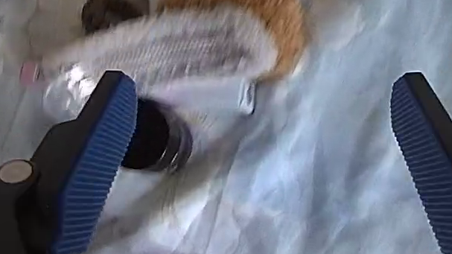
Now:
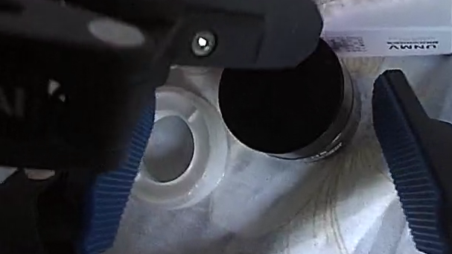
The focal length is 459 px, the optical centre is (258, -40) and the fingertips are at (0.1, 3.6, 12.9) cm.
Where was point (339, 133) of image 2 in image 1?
[173, 158]
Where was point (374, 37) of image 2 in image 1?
[196, 102]
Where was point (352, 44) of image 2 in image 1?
[184, 104]
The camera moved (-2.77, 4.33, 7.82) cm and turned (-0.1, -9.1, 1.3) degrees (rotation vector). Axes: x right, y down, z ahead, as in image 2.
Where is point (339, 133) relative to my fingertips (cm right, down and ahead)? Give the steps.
Match in image 1: (173, 158)
Lens distortion: too large to triangulate
Depth ≈ 11.5 cm
Right of the camera ≈ 2.2 cm
Down from the camera ≈ 4.6 cm
From the fingertips = (right, down, depth) - fingertips = (2.2, 4.6, 11.5) - (0.1, 3.6, 12.9) = (2.1, 1.0, -1.4) cm
Would closing now pinch that exact spot? maybe
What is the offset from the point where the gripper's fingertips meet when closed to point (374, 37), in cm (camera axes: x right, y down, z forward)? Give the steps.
Match in image 1: (196, 102)
Lens distortion: too large to triangulate
Depth ≈ 12.3 cm
Right of the camera = (x - centre x) · depth / focal length = (374 - 258) · 12.3 / 459 = 3.1 cm
Down from the camera = (y - centre y) · depth / focal length = (37 - (-40)) · 12.3 / 459 = 2.1 cm
From the fingertips = (right, down, depth) - fingertips = (3.1, 2.1, 12.3) - (0.1, 3.6, 12.9) = (3.0, -1.5, -0.6) cm
Would closing now pinch that exact spot? maybe
